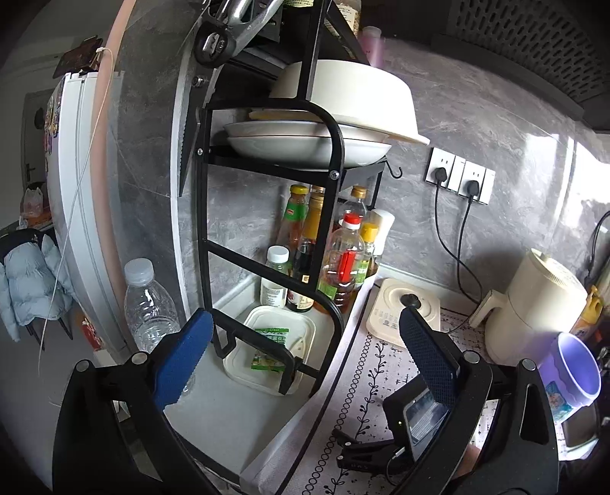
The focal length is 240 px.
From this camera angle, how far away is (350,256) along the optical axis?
0.433m

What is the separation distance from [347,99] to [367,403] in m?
0.417

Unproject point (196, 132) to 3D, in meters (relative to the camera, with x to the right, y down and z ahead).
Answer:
(-0.081, -0.084, 0.149)

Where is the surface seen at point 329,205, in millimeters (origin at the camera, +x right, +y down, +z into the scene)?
(21, -33, 194)

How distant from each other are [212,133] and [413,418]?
39.6 cm

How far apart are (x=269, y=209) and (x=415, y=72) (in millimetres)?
491

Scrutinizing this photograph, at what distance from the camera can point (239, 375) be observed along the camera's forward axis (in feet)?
1.020

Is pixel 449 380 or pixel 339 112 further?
pixel 339 112

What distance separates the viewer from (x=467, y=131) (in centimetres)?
41.2

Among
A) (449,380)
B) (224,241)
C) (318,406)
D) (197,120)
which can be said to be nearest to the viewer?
(449,380)

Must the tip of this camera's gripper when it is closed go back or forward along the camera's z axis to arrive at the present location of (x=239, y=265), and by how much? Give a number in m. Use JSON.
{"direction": "forward", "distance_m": 0.136}

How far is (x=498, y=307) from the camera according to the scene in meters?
0.431

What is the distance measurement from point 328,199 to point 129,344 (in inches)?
34.56

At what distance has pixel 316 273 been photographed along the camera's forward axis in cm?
22.4

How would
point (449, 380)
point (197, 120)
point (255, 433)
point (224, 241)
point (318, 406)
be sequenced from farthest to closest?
point (224, 241)
point (318, 406)
point (255, 433)
point (197, 120)
point (449, 380)

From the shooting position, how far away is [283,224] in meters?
0.476

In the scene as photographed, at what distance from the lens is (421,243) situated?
563 mm

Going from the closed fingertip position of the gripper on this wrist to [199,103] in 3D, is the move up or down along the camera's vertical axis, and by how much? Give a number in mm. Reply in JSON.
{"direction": "up", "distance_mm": 138}

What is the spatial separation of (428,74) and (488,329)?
2.140ft

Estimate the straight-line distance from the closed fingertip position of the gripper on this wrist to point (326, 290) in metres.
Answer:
0.353

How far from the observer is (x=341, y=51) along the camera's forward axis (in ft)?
0.741

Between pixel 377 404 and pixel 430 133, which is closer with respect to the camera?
pixel 377 404

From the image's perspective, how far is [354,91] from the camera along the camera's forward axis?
18.1 centimetres

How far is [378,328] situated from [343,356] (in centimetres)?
9.4

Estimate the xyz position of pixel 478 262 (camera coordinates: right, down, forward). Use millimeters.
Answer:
(467, 49, 504)

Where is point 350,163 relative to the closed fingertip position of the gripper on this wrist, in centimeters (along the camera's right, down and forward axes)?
(4.7, -11.4, 9.1)
